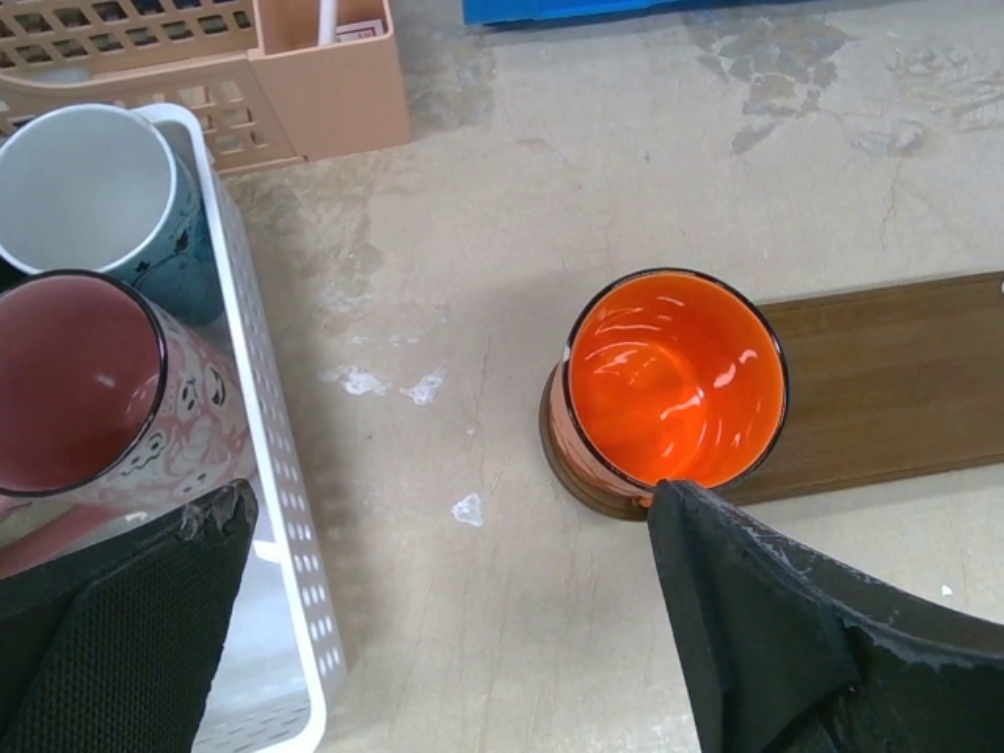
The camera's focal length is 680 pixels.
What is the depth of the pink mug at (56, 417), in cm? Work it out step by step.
Actual size ≈ 10.5 cm
Opposite edges: (4, 292), (101, 524)
Size in pixels = sqrt((101 - 4)^2 + (524 - 292)^2) = 251 px
Distance from the camera = focal length * actual size / size in pixels = 680 * 10.5 / 251 = 28.4 cm
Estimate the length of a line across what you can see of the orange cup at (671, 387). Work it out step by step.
Actual size ≈ 9.2 cm
Opposite edges: (632, 499), (710, 278)
Size in pixels = sqrt((710 - 632)^2 + (499 - 278)^2) = 234 px
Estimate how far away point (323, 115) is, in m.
0.363
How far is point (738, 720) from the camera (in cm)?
11.1
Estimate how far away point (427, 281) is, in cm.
38.5
